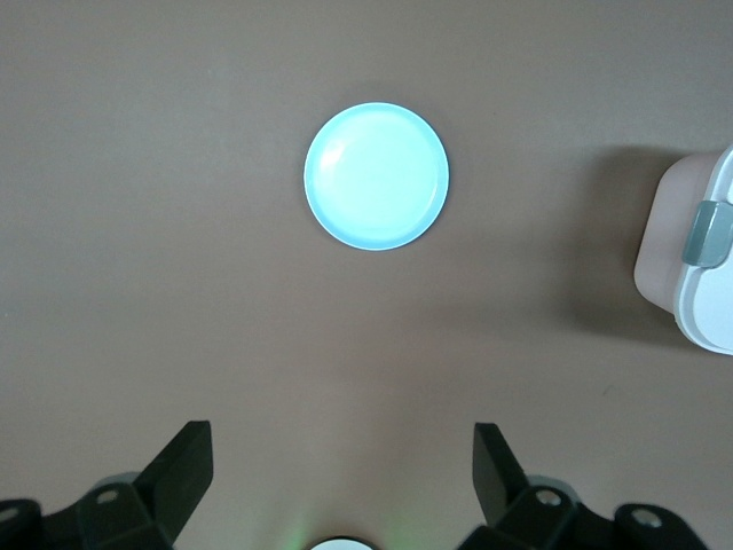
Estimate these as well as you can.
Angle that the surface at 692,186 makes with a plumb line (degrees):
8
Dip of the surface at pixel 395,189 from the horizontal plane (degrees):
1
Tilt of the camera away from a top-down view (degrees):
11
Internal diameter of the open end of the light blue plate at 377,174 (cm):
16.9
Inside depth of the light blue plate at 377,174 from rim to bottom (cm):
0.9
